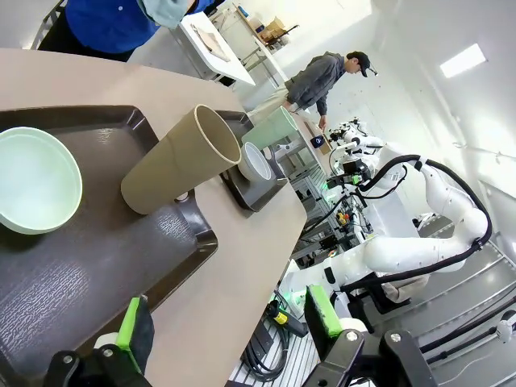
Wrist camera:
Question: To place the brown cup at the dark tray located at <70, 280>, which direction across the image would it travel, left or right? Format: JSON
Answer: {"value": "left"}

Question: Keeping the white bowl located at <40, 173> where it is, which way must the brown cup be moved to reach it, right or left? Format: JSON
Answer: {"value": "left"}

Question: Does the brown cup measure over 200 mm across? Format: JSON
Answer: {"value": false}

